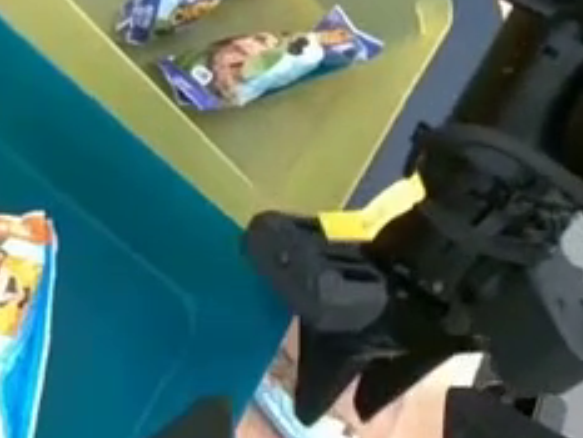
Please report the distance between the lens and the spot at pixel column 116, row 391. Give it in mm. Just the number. 348
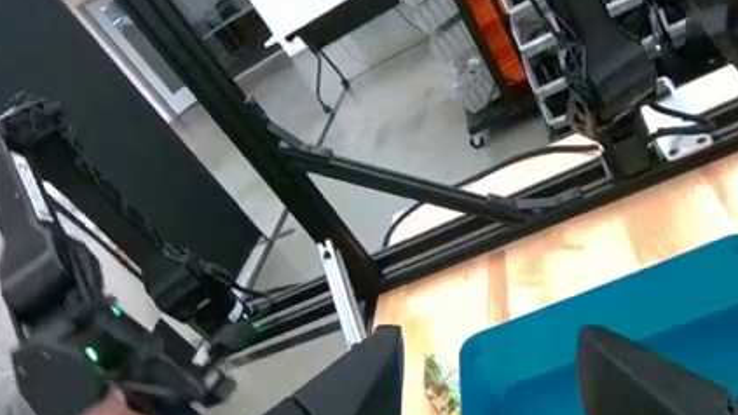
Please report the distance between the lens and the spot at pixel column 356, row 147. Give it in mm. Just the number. 3800
